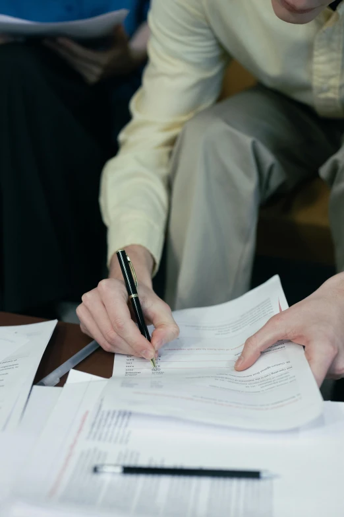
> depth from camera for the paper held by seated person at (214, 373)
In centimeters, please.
roughly 81.8 centimeters
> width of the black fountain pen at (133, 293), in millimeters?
roughly 9 millimeters
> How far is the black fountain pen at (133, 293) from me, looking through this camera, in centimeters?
roughly 89.6 centimeters
